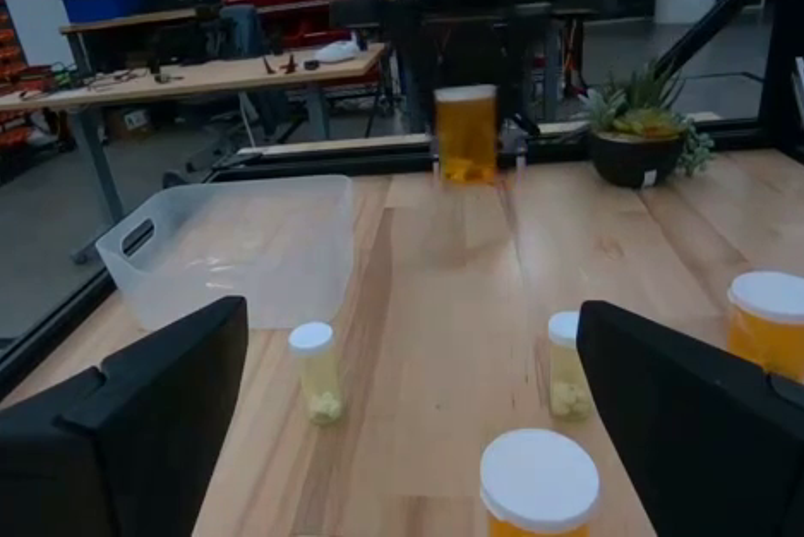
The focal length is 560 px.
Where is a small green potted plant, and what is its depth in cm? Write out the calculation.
Position in the image: (647, 141)
Opposite edges: (617, 81), (665, 177)
Apparent size = √((665 − 617)² + (177 − 81)²) = 107 px
Actual size ≈ 12.1 cm
Distance = focal length × actual size / apparent size = 560 × 12.1 / 107 = 63.3 cm
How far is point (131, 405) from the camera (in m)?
0.065
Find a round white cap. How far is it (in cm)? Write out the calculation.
Position in the image: (311, 337)
Opposite edges: (288, 339), (331, 339)
Apparent size = 331 − 288 = 43 px
Actual size ≈ 2.5 cm
Distance = focal length × actual size / apparent size = 560 × 2.5 / 43 = 32.6 cm
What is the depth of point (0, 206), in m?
3.804
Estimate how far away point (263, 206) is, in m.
0.570
